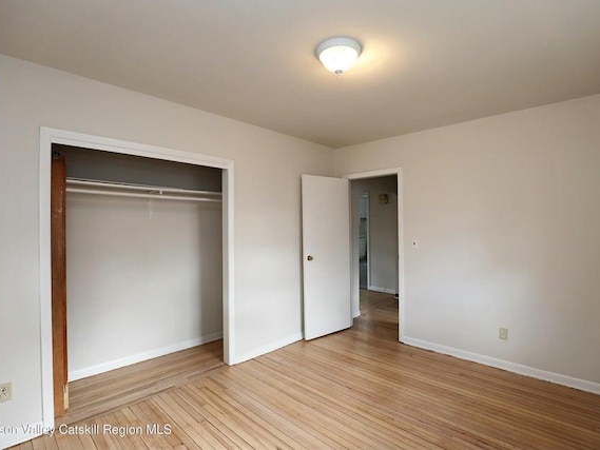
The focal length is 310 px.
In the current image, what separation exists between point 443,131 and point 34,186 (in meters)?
3.56

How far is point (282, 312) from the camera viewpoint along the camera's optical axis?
361 centimetres

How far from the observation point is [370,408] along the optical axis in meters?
2.32

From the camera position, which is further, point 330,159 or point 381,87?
point 330,159

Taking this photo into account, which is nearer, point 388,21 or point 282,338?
point 388,21

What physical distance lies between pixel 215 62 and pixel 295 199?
195 cm

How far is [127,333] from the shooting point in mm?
3160

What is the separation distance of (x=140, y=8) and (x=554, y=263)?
11.4 ft

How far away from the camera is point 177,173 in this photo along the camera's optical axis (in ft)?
11.7

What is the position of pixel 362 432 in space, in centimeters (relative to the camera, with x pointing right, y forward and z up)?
(41, 204, -136)

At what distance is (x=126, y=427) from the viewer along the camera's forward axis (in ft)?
7.12

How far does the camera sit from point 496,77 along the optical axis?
2.19 metres

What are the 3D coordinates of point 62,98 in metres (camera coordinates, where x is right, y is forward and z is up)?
(-1.62, 2.21, 0.87)

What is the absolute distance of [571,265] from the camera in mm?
2560

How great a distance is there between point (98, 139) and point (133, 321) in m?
1.82

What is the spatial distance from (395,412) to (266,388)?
1.06 metres

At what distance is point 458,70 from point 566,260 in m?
1.87

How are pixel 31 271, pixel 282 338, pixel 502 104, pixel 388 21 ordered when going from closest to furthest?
pixel 388 21 < pixel 31 271 < pixel 502 104 < pixel 282 338

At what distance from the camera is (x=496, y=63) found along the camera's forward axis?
2.01 meters

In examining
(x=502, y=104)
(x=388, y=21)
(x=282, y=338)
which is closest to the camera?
(x=388, y=21)

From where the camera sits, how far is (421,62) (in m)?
2.01

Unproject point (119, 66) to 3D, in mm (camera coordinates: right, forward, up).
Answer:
(-1199, 2142, 1055)
